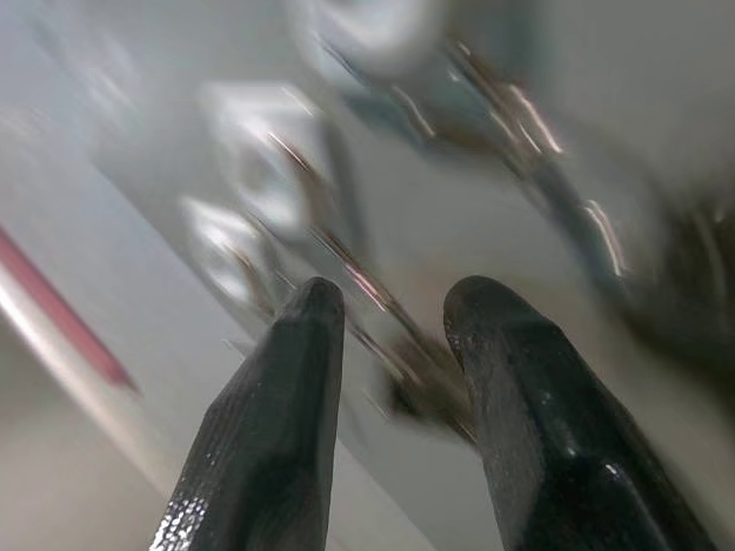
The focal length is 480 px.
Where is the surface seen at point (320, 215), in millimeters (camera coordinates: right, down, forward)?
(-13, -16, 129)

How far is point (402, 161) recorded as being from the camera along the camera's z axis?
10.1cm

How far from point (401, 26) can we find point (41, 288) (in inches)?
25.42

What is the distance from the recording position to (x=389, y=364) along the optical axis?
14.4 cm

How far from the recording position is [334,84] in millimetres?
102

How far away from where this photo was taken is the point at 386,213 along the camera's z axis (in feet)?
0.374

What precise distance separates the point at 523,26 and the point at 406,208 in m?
0.047

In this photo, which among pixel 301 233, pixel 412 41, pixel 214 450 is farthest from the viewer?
pixel 301 233

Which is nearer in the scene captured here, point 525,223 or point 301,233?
point 525,223

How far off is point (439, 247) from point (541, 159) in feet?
0.115

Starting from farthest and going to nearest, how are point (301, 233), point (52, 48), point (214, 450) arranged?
point (52, 48) → point (301, 233) → point (214, 450)

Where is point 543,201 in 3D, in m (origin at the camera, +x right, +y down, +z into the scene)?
(0.030, -0.013, 0.081)

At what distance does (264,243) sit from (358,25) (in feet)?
0.284

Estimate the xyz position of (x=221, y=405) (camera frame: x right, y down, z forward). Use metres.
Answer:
(-0.020, 0.018, 0.065)

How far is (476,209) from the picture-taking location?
9.3cm

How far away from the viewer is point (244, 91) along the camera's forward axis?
0.123 m

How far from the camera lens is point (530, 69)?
0.071m

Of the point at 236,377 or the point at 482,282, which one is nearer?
the point at 236,377

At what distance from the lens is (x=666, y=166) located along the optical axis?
0.067 m

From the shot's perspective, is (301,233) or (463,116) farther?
(301,233)

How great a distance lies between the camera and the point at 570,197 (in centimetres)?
7.7

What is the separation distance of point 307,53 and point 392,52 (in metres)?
0.026

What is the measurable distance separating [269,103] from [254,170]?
0.076ft
